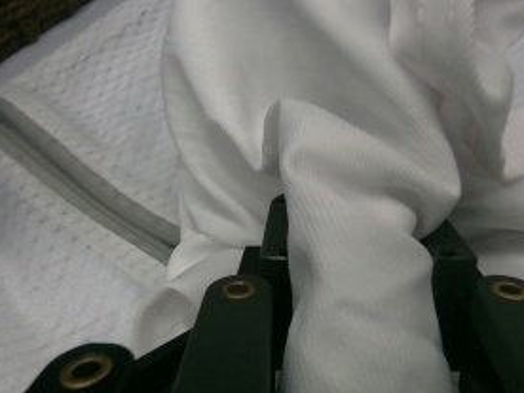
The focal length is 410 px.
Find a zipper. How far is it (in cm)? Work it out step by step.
Position in the image: (12, 131)
Opposite edges: (56, 190), (79, 160)
Apparent span = √((79 - 56)² + (190 - 160)²) = 38 px
True span ≈ 1.5 cm
Depth = focal length × true span / apparent span = 410 × 1.5 / 38 = 16.2 cm
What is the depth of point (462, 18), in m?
0.071
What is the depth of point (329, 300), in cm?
6.8
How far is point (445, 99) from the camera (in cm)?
8.3
